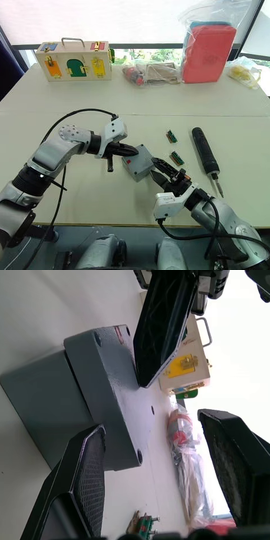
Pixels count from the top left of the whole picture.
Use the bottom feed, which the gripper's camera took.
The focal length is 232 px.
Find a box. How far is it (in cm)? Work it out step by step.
Pixel: (40, 408)
Edges: (60, 350), (127, 468)
Size in pixels = sqrt((127 - 60)**2 + (468 - 350)**2) = 136 px
Actual size ~ 6.5 cm
Depth = focal length * actual size / size in pixels = 232 * 6.5 / 136 = 11.1 cm
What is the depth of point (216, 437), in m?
0.081
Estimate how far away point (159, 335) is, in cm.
13.8
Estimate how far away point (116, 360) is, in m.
0.118
